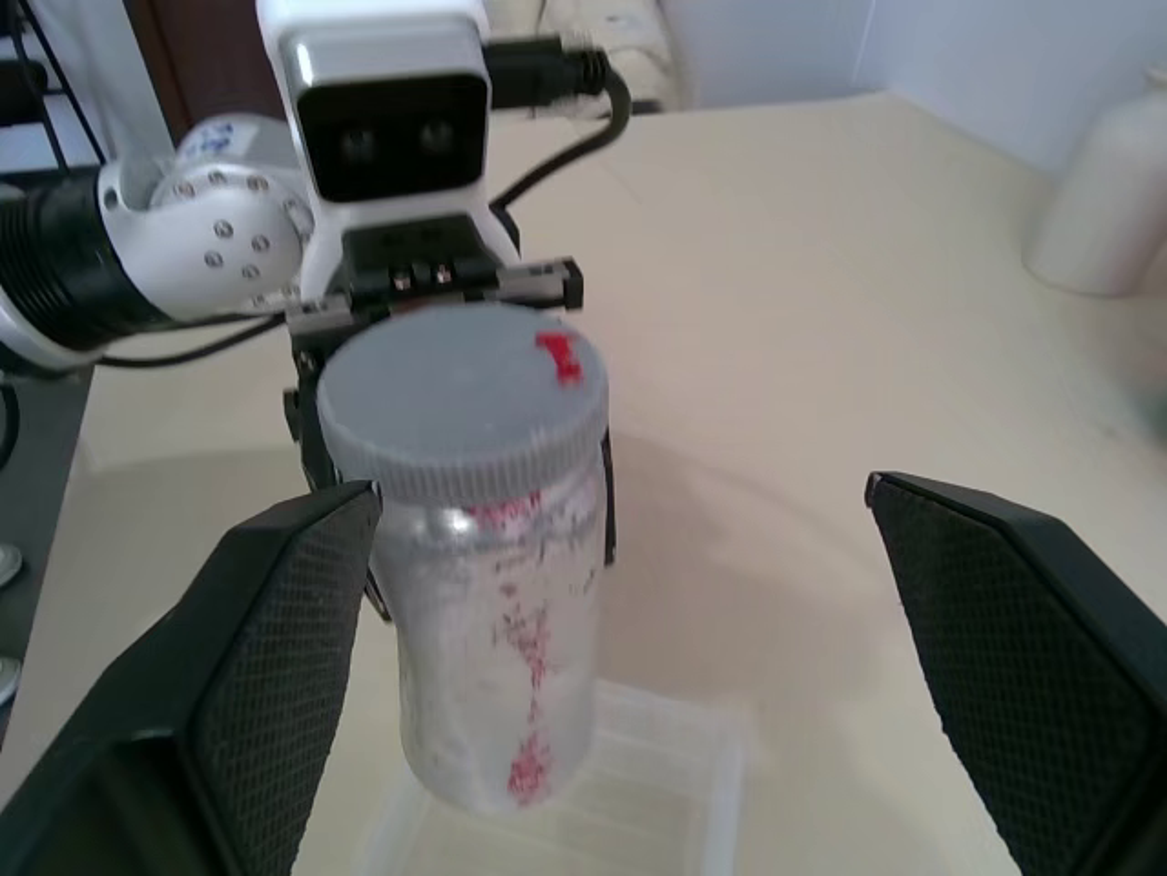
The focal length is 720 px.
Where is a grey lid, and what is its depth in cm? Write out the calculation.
Location: (447, 406)
Endpoints: (320, 406), (606, 406)
Size in pixels = 606 − 320 = 286 px
Actual size ≈ 4.4 cm
Depth = focal length × actual size ÷ size in pixels = 720 × 4.4 ÷ 286 = 11.1 cm
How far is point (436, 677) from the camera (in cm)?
12.7
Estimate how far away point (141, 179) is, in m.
0.235
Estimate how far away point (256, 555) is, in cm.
7.1
